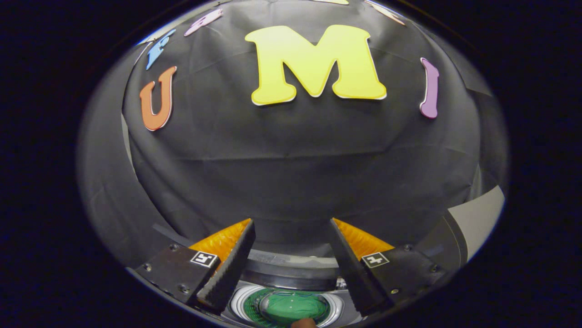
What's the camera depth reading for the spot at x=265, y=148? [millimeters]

402

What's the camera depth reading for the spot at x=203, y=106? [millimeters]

347

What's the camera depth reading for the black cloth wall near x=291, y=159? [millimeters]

411

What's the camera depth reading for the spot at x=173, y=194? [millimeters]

553

